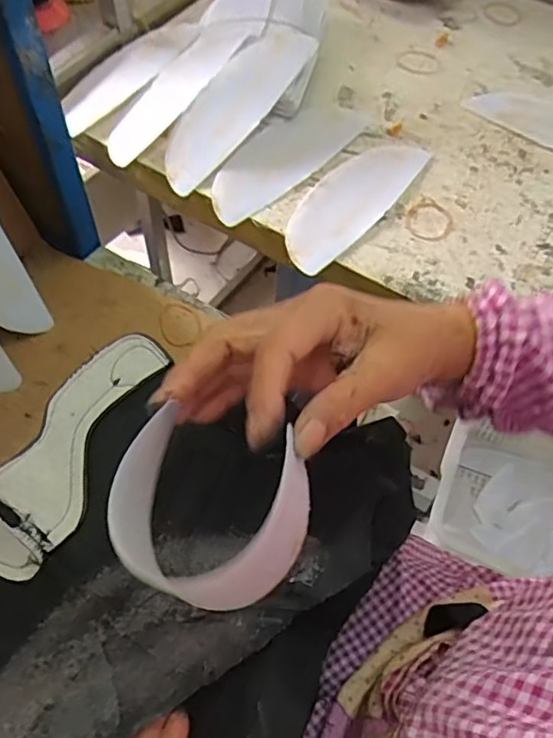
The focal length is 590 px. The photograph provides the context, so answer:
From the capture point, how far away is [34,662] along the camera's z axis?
288 mm

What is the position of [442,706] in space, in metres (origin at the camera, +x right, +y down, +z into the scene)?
(0.078, 0.158, 0.258)

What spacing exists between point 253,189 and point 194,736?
48.3cm

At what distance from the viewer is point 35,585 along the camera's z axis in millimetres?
328

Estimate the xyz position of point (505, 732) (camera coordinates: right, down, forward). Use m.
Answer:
(0.091, 0.145, 0.217)

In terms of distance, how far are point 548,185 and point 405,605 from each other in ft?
1.444

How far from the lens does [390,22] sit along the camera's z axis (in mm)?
781

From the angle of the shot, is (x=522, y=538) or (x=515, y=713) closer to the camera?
(x=515, y=713)

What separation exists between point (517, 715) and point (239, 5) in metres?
0.762

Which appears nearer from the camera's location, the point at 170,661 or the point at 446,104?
the point at 170,661

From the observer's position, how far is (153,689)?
285 mm

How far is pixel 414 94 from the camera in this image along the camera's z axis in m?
0.710

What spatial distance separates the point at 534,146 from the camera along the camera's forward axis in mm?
668

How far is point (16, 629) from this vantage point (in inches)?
12.22

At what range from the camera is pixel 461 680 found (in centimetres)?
27.0

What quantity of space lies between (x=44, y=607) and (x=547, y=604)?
0.891ft

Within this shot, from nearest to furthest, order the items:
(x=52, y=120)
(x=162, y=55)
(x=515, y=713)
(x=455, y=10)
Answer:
(x=515, y=713)
(x=52, y=120)
(x=162, y=55)
(x=455, y=10)

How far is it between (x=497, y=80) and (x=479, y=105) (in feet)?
0.177

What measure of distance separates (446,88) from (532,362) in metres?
0.492

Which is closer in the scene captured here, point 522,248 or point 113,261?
point 522,248

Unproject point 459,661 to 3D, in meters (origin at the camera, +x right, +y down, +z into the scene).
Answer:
(0.096, 0.153, 0.291)

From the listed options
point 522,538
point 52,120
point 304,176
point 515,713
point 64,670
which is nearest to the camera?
point 515,713

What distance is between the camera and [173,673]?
0.295 m
